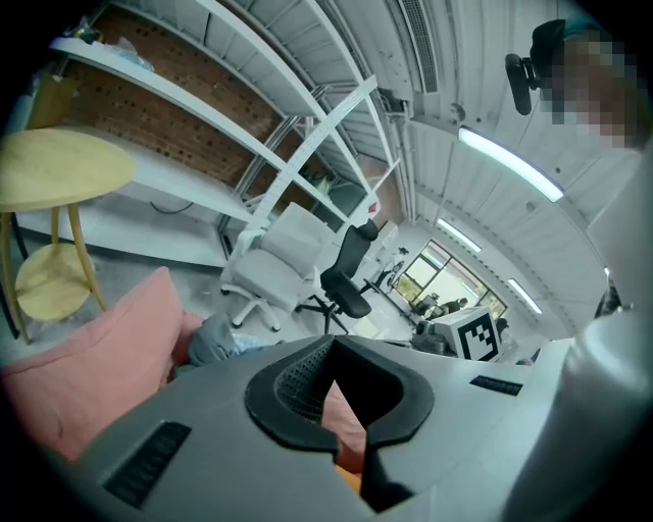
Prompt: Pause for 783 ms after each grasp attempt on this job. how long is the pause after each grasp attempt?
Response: The pause is 783 ms after each grasp attempt.

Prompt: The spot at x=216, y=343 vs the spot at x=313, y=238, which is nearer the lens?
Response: The spot at x=216, y=343

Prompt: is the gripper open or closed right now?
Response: Can't tell from this view

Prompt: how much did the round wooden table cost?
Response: Can't tell, the photo doesn't show what the table cost.

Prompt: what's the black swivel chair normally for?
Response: It's for sitting on, usually at a desk.

